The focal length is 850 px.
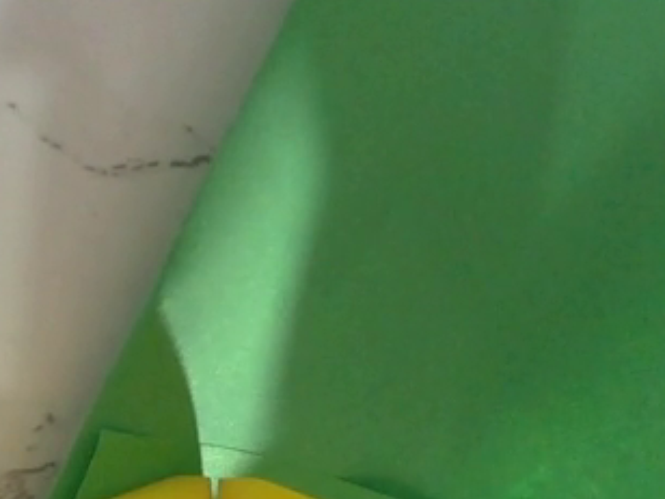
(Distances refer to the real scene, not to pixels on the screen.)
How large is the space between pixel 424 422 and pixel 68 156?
5.6 cm

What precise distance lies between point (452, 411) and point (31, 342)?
0.055 metres

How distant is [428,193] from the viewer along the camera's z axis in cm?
9.9

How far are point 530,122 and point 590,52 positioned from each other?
0.012 meters

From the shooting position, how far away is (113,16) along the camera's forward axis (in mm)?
74

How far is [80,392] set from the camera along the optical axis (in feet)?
0.264

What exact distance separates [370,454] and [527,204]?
3.6 centimetres

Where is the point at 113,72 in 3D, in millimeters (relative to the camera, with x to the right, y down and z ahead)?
(-20, -16, 75)

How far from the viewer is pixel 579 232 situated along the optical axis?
0.377 ft

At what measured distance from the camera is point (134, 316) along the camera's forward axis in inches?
3.23

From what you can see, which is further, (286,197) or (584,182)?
(584,182)

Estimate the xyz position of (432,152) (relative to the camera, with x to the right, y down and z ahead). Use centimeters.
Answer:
(1.1, -1.1, 9.8)

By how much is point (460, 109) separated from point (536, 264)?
2.5 cm

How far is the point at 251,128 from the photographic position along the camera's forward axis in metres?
0.084

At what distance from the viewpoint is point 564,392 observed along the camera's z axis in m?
0.121

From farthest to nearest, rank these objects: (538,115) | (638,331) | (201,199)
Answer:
1. (638,331)
2. (538,115)
3. (201,199)

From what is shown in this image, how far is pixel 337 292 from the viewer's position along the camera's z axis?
3.74 inches

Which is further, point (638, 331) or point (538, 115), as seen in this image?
point (638, 331)

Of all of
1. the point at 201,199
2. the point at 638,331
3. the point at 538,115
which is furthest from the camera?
the point at 638,331

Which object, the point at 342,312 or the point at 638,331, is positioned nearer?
the point at 342,312

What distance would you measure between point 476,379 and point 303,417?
26mm

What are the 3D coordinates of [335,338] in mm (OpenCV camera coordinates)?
(0, 10, 96)

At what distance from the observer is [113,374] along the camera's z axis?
0.081 metres
